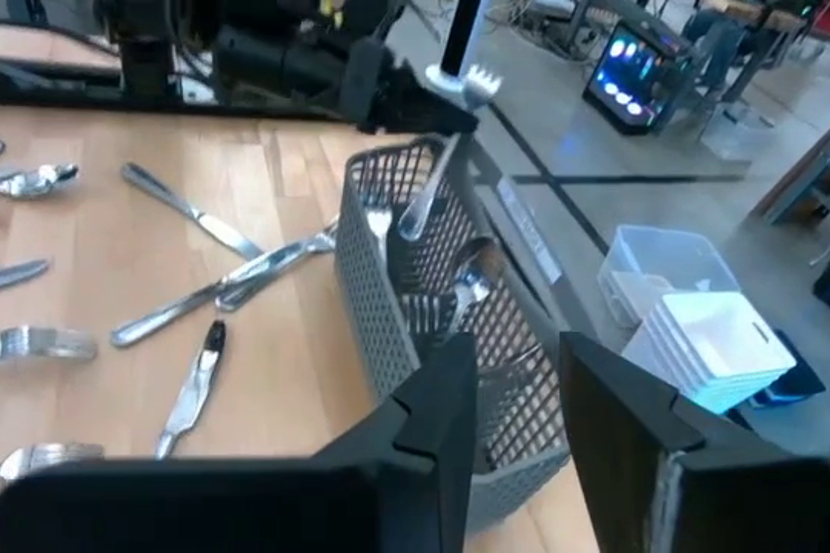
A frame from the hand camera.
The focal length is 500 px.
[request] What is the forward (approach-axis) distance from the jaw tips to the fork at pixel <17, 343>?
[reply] about 22.9 cm
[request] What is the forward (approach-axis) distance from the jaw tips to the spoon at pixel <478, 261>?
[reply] about 26.5 cm
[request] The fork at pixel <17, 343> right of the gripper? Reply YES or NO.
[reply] NO
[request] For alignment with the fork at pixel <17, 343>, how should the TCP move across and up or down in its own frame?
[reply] left 34.8 cm, down 12.1 cm
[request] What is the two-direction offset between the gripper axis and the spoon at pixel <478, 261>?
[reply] left 0.6 cm, down 6.9 cm
